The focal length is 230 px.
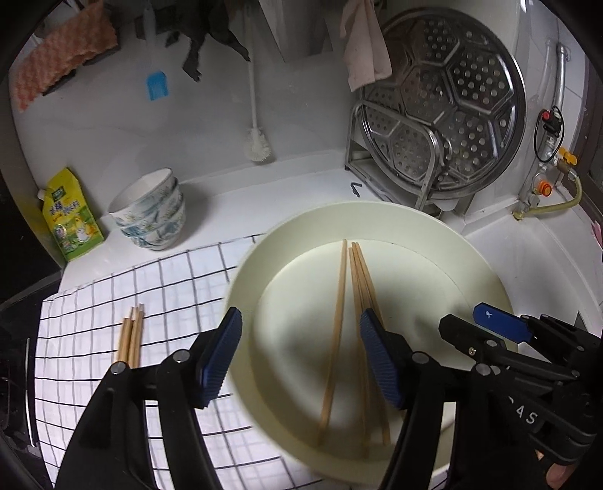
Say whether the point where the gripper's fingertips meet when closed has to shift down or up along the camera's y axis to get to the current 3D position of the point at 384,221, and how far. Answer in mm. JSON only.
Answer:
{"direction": "up", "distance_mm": 75}

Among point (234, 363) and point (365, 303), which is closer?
point (234, 363)

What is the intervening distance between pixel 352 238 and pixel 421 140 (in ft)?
0.585

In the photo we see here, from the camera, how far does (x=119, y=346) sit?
0.214 metres

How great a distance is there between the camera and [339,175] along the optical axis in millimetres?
466

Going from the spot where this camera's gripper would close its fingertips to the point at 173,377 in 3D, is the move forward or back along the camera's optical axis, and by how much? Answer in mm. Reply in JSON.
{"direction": "back", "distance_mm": 70}

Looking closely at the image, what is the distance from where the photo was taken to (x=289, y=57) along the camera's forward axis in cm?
26.1

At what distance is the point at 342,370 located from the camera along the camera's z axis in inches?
7.68

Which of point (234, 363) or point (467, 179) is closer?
point (234, 363)

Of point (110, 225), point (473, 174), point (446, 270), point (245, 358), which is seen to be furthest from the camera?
point (110, 225)

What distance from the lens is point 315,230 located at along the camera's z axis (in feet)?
0.900

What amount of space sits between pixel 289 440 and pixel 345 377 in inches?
3.16

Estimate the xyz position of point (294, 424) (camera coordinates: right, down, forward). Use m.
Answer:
(-0.006, 0.150, 0.160)

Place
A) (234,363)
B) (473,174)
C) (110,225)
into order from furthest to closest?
(110,225) → (473,174) → (234,363)

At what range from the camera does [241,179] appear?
1.377ft

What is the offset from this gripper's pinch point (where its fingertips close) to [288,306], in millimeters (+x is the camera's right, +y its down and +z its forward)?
(-13, 22, 111)

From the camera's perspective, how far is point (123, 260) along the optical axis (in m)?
0.314

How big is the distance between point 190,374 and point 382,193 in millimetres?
397

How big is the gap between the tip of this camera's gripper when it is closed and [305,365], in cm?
10.0

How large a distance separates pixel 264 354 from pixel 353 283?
0.125 m

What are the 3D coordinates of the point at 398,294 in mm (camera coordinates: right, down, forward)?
(113, 48, 249)

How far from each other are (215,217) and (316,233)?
0.655ft

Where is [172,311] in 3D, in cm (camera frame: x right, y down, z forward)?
(-16.5, 7.5, 25.6)

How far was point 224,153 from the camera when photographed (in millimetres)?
377

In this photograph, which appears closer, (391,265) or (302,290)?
(302,290)

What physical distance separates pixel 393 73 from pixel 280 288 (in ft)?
1.227

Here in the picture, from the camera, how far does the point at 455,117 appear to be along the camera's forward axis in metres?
0.211
